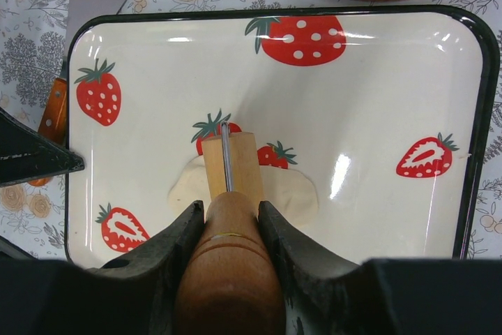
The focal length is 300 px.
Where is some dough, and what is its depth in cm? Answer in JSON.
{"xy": [290, 191], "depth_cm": 26.0}
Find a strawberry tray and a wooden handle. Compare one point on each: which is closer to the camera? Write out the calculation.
Strawberry tray: at (356, 86), depth ≈ 24.1 cm
Wooden handle: at (229, 303), depth ≈ 7.8 cm
Comparison: 7.8 < 24.1
Answer: wooden handle
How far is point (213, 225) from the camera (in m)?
0.12
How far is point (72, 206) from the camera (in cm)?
31.7
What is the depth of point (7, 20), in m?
0.32
